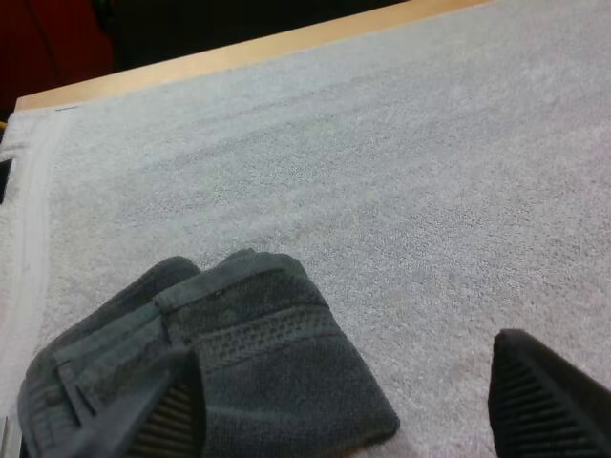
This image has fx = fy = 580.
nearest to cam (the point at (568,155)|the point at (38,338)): the point at (38,338)
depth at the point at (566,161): 0.428 metres
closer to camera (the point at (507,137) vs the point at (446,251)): the point at (446,251)
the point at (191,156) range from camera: 0.504 metres
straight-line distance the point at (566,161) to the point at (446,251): 0.125 metres
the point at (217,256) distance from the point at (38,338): 0.123 metres
